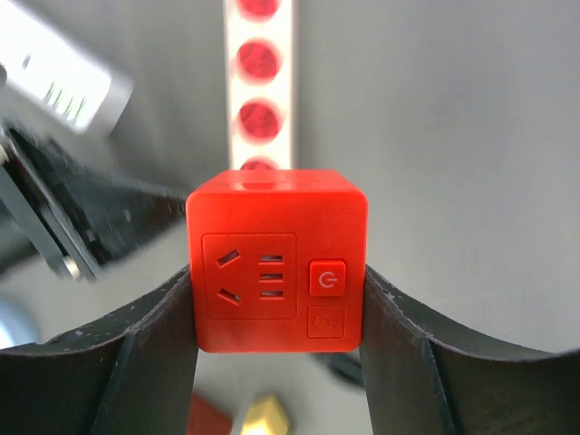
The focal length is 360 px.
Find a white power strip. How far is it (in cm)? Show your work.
Location: (258, 26)
Opposite edges: (227, 84), (293, 84)
Size in the image = 293 - 227 = 66 px
Real size ~ 5.1 cm
Depth = focal length * real size / size in the image = 360 * 5.1 / 66 = 27.8 cm
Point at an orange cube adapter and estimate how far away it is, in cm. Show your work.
Location: (276, 236)
Opposite edges: (190, 261), (364, 261)
Size in the image = 364 - 190 = 174 px
Real size ~ 5.6 cm
Depth = focal length * real size / size in the image = 360 * 5.6 / 174 = 11.6 cm
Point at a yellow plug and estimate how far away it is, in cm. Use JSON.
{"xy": [266, 419], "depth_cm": 30.7}
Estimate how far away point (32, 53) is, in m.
0.301
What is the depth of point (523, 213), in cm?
28.0
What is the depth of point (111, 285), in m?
0.356
